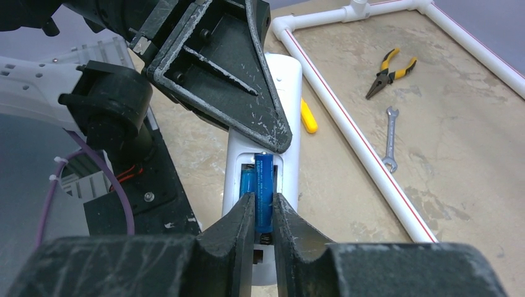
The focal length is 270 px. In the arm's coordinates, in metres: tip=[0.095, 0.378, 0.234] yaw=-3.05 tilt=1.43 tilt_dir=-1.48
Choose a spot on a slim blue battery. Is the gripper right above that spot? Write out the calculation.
Slim blue battery: pixel (263, 158)
Where the gripper would land: (264, 199)
Gap right in the image ≈ -0.001 m
Gap up in the image ≈ 0.014 m
Image right, in the arm's axes = (cos(yaw), sin(yaw)) = (cos(-3.05), sin(-3.05)) = (-0.996, -0.091)
Image up, in the arm's axes = (-sin(yaw), cos(yaw)) = (0.091, -0.996)
Move = gap right · image right + gap up · image up = -0.001 · (-0.996, -0.091) + 0.014 · (0.091, -0.996) = (0.002, -0.014) m
Target = tip + move = (0.095, 0.378) + (0.002, -0.014) = (0.097, 0.364) m
Distance to move = √(0.002² + (-0.014)²) = 0.014 m
Lined up (within 0.02 m)? 0.014 < 0.02, so yes
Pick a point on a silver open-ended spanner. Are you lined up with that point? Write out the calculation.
Silver open-ended spanner: pixel (389, 161)
Where the gripper would land: (264, 199)
Gap right in the image ≈ 0.195 m
Gap up in the image ≈ 0.163 m
Image right, in the arm's axes = (cos(yaw), sin(yaw)) = (cos(-3.05), sin(-3.05)) = (-0.996, -0.091)
Image up, in the arm's axes = (-sin(yaw), cos(yaw)) = (0.091, -0.996)
Move = gap right · image right + gap up · image up = 0.195 · (-0.996, -0.091) + 0.163 · (0.091, -0.996) = (-0.179, -0.180) m
Target = tip + move = (0.095, 0.378) + (-0.179, -0.180) = (-0.084, 0.198) m
Distance to move = √((-0.179)² + (-0.180)²) = 0.254 m
Lined up (within 0.02 m)? 0.254 ≥ 0.02, so no
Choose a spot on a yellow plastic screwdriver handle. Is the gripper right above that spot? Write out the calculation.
Yellow plastic screwdriver handle: pixel (307, 117)
Where the gripper would land: (264, 199)
Gap right in the image ≈ 0.071 m
Gap up in the image ≈ 0.237 m
Image right, in the arm's axes = (cos(yaw), sin(yaw)) = (cos(-3.05), sin(-3.05)) = (-0.996, -0.091)
Image up, in the arm's axes = (-sin(yaw), cos(yaw)) = (0.091, -0.996)
Move = gap right · image right + gap up · image up = 0.071 · (-0.996, -0.091) + 0.237 · (0.091, -0.996) = (-0.049, -0.243) m
Target = tip + move = (0.095, 0.378) + (-0.049, -0.243) = (0.046, 0.135) m
Distance to move = √((-0.049)² + (-0.243)²) = 0.248 m
Lined up (within 0.02 m)? 0.248 ≥ 0.02, so no
